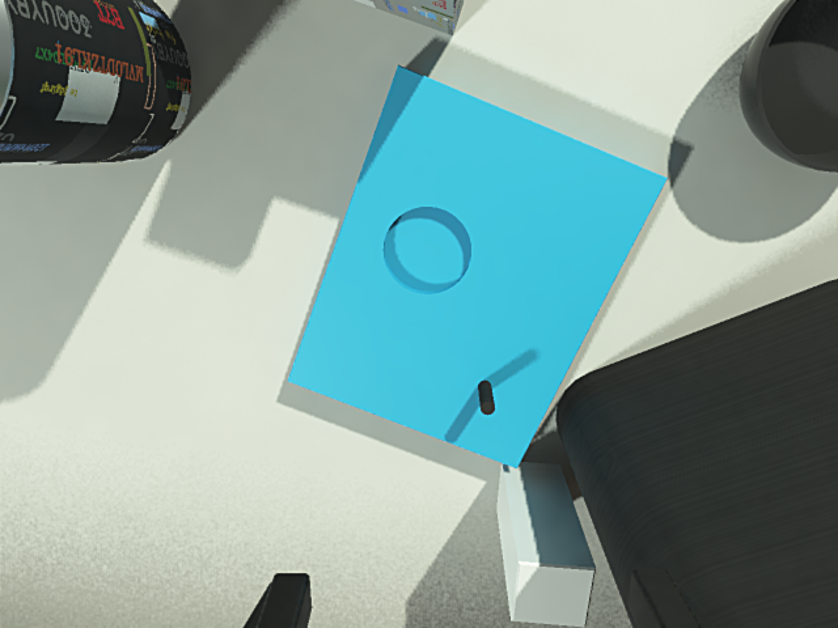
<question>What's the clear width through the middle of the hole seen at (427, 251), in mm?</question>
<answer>39 mm</answer>
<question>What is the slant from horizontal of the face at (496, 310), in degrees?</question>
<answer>0°</answer>
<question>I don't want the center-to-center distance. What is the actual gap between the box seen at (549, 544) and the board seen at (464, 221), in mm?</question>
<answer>5 mm</answer>
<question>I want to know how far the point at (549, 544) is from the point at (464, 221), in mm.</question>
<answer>139 mm</answer>
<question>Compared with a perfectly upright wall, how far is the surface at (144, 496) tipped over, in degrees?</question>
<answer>90°</answer>
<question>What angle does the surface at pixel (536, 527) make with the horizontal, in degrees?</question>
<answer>90°</answer>
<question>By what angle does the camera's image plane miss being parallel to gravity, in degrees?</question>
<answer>73°</answer>
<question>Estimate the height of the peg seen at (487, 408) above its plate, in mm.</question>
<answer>23 mm</answer>
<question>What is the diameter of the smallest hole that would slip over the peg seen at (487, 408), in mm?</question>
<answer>6 mm</answer>
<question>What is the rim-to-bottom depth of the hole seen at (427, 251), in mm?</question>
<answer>5 mm</answer>
